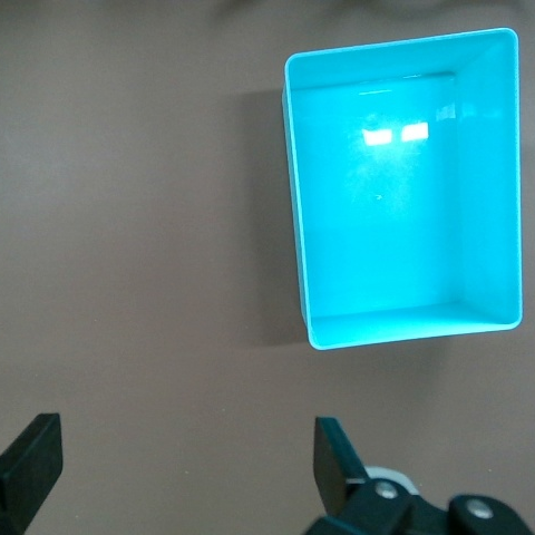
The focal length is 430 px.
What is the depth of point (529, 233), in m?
0.565
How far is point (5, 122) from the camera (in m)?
0.556
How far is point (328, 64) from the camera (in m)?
0.467
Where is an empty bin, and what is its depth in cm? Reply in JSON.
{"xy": [404, 191], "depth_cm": 55.8}
